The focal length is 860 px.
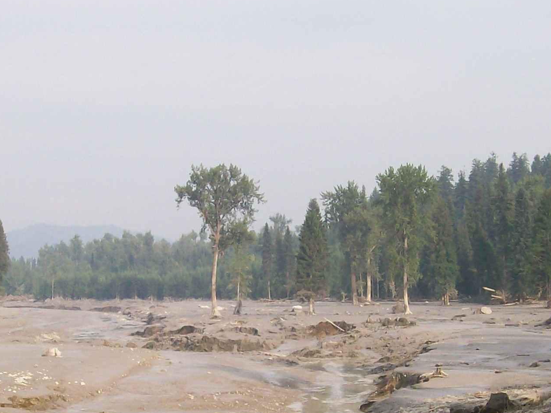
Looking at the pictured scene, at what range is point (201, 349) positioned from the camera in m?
42.9

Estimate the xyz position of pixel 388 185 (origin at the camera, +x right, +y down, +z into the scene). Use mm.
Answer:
(9092, -1535, 71580)

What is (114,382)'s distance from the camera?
92.0ft

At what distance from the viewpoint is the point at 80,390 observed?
2588 centimetres

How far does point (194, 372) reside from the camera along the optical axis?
31.3 metres

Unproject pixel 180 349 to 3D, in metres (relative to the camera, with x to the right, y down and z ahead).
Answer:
(-4.87, 7.30, 43.43)

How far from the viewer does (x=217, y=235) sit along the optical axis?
75863 millimetres

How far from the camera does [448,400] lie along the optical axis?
13.7 metres

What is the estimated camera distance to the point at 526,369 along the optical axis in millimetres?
25188

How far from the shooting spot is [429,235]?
261 feet

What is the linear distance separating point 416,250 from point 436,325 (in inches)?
898

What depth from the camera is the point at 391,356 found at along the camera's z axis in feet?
131

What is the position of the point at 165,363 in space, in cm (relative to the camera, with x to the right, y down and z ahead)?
(-454, 644, 3482)
